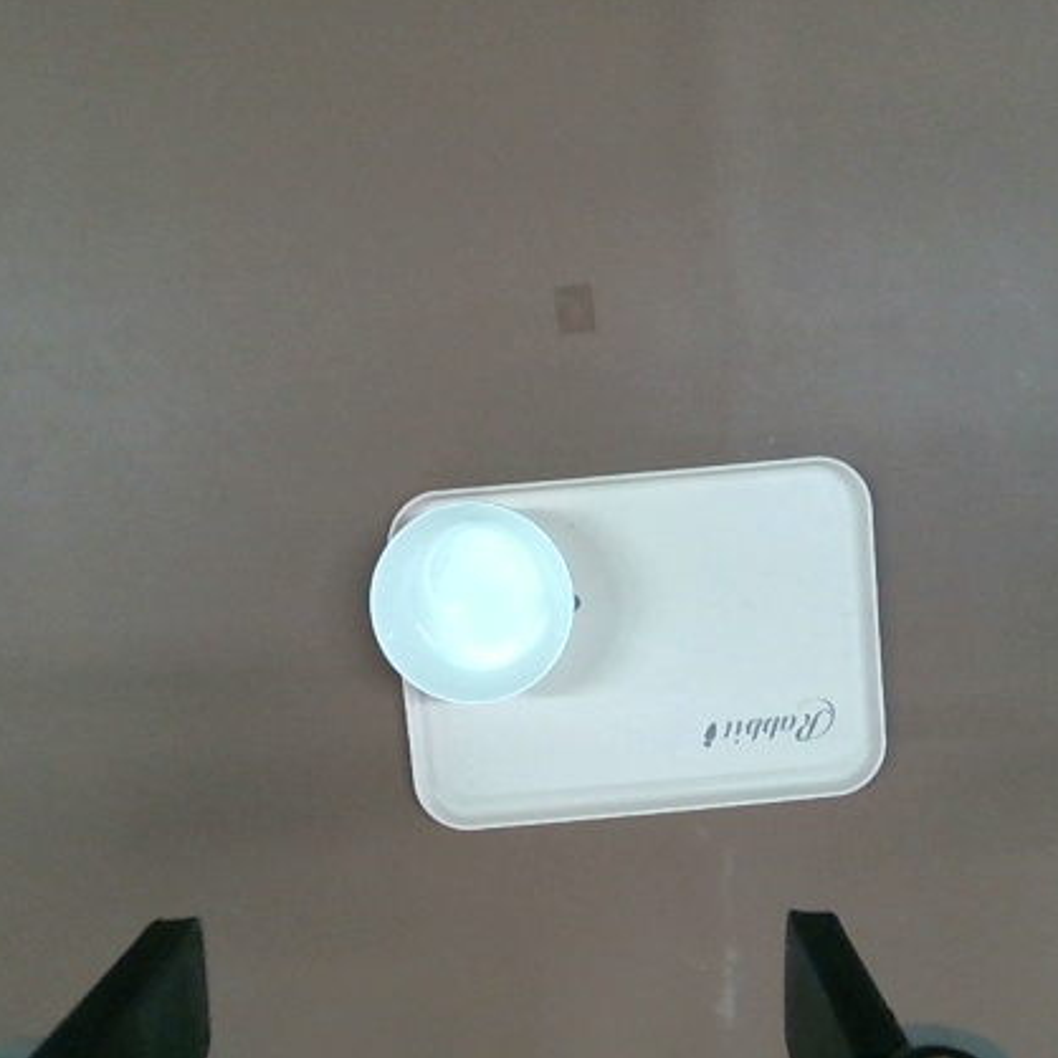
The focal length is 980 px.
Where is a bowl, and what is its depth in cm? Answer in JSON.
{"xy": [474, 603], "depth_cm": 61.0}
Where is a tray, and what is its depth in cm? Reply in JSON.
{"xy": [755, 603], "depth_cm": 62.8}
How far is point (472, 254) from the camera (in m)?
0.609
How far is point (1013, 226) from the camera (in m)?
0.609
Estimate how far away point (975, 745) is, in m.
0.640
